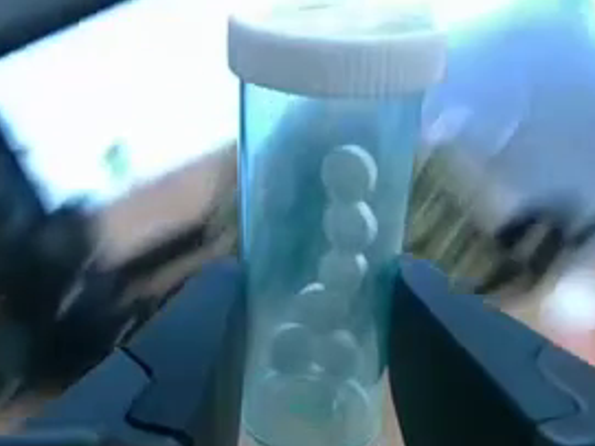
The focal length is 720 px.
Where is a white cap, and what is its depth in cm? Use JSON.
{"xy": [321, 45], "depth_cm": 7.9}
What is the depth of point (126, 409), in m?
0.062
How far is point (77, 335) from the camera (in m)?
0.630
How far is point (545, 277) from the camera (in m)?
0.425
